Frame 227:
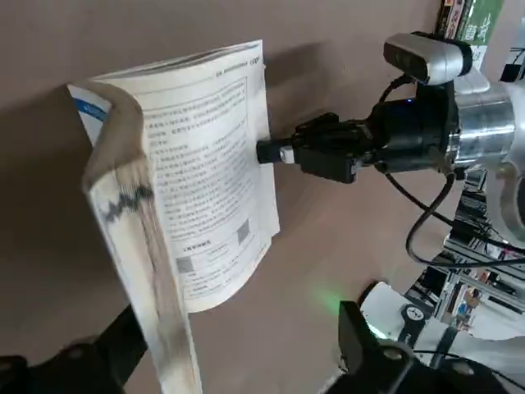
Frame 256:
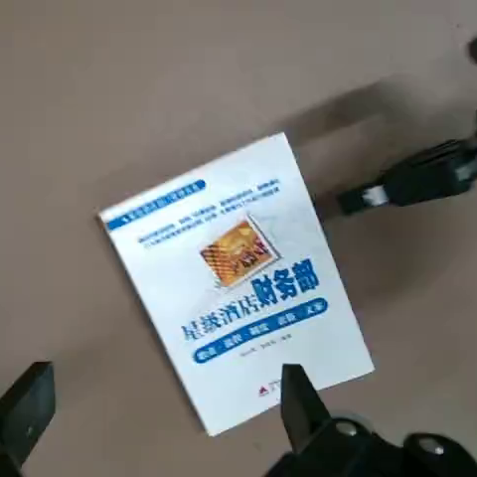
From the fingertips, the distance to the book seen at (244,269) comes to 8.0 inches.
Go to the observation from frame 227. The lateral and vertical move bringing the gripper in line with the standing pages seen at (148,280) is 1.2 inches left and 1.2 inches up.
